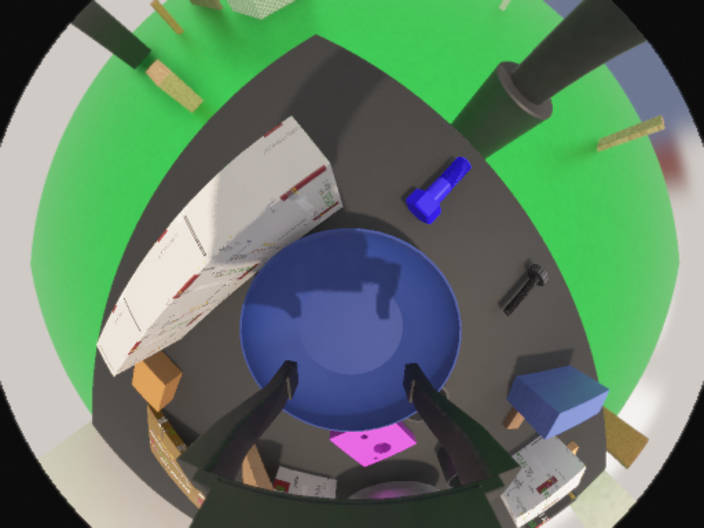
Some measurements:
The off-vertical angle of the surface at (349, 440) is 89 degrees.
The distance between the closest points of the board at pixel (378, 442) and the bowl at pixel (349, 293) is 19mm.
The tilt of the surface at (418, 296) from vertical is 53 degrees.
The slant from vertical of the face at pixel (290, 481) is 0 degrees.
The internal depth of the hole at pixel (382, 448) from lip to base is 13mm.
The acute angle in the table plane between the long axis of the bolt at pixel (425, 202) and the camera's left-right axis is 46 degrees.
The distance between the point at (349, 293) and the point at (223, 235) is 124mm.
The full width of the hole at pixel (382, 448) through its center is 20mm.
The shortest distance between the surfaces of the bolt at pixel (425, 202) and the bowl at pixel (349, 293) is 32mm.
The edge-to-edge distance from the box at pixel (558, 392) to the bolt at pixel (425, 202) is 212mm.
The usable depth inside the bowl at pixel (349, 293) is 41mm.
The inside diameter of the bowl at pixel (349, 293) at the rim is 166mm.
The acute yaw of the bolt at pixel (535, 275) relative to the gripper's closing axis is 43 degrees.
